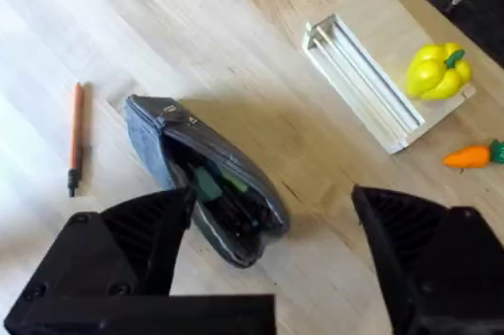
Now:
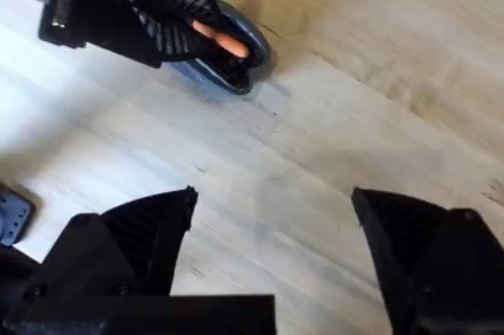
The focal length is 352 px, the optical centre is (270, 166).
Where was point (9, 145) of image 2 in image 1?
out of view
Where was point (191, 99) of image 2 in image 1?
[190, 242]
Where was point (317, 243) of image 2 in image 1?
out of view
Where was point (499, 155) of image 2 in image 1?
out of view
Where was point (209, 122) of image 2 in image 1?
[202, 272]
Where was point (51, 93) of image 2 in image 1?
[39, 192]
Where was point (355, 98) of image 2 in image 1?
[365, 290]
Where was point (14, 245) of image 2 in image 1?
out of view
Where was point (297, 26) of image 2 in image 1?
[322, 197]
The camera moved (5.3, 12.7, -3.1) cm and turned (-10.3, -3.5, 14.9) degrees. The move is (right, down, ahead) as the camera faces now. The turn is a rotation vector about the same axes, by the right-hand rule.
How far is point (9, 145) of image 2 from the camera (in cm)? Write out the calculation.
Match in image 1: out of view, so can't triangulate
Estimated depth ≈ 51.4 cm
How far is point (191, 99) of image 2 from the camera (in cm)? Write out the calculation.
Match in image 1: (190, 242)
Lens distortion: small
With the camera's turn undone = (190, 242) rotated by (10.3, 3.5, -14.9) degrees = (227, 192)
Parallax in y = 192 − 99 = 93 px
Pixels from centre = 192 − 166 = 26 px
Depth = (focal length × move down − pixels from centre × move ahead) / parallax = (352 × 12.7 − 26 × (-3.1)) / 93 = (4470.4 − (-80.6)) / 93 = 4551 / 93 = 48.9 cm
